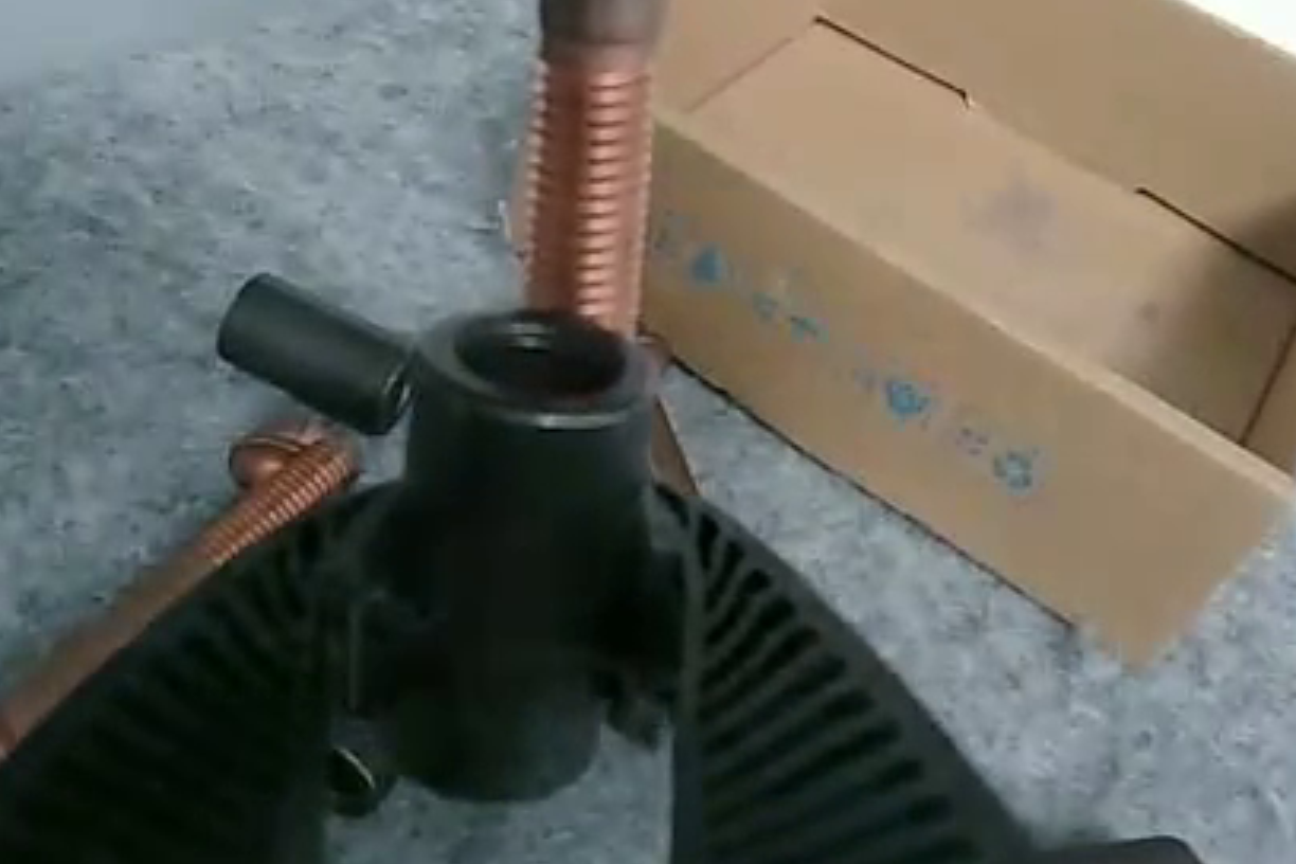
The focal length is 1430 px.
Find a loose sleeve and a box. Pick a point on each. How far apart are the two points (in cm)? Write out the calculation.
Loose sleeve: pixel (312, 347), depth ≈ 25.3 cm
Box: pixel (1027, 277), depth ≈ 33.4 cm
Offset in the image plane ≈ 15.1 cm
Depth offset = 33.4 - 25.3 = 8.1 cm
Straight-line distance = √(offset in the image plane² + depth offset²) = √(15.1² + 8.1²) = 17.1 cm
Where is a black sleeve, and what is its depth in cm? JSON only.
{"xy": [513, 544], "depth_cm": 10.5}
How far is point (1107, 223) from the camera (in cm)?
35.8
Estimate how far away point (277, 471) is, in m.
0.225
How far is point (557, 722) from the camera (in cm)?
11.1
